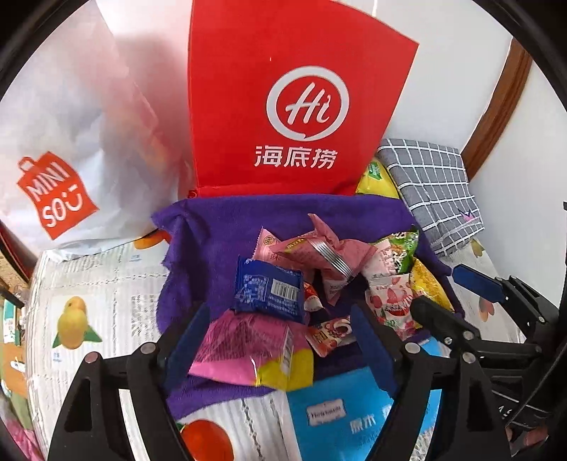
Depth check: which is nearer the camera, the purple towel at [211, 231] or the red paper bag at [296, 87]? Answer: the red paper bag
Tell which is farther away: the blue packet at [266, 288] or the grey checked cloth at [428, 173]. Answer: the grey checked cloth
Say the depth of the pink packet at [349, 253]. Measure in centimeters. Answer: around 20.7 cm
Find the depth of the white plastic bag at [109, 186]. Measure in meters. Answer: around 0.150 m
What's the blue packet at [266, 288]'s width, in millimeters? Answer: around 54 mm
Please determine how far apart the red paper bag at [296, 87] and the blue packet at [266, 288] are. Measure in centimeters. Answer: around 17.8 cm
